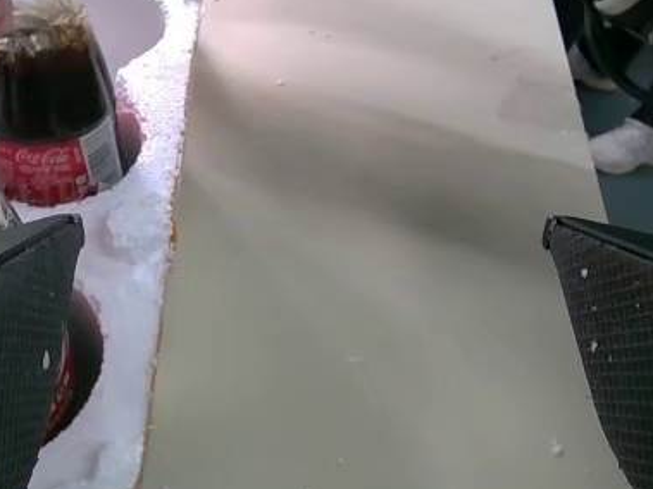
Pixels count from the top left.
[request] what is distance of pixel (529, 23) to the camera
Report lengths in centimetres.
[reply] Roughly 54.5 cm.
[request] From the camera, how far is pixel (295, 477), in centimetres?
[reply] It's 26.3 cm away.
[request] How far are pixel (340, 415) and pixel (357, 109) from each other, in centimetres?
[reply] Roughly 20.4 cm in a straight line.
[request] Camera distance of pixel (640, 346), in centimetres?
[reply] It's about 8.4 cm away.
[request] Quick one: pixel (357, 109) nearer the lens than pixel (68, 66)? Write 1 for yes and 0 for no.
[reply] 0
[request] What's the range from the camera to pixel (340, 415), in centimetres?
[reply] 28.3 cm.
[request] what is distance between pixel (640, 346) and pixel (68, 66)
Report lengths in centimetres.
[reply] Around 17.1 cm.
